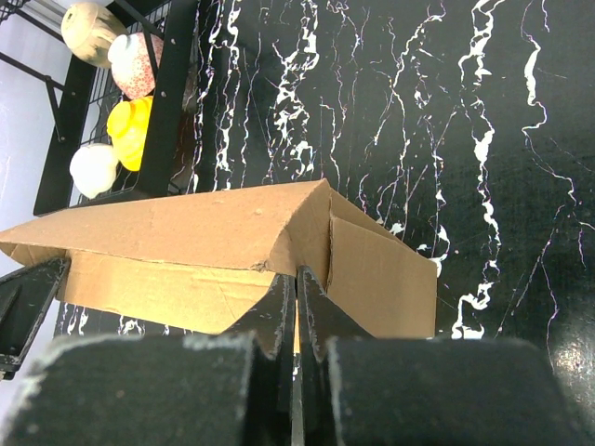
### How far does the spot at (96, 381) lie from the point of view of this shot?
3.1cm

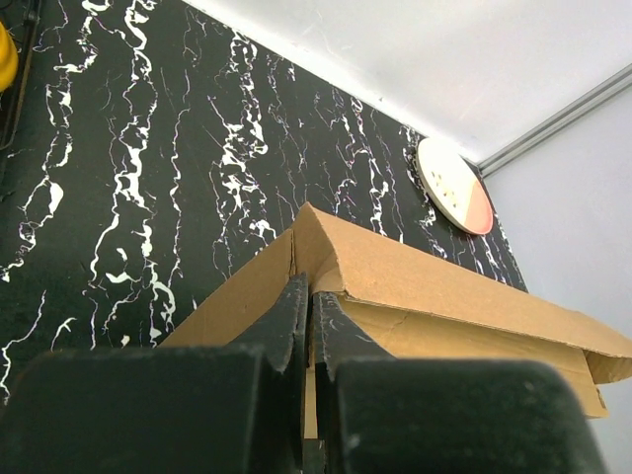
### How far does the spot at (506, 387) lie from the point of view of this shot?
3.3cm

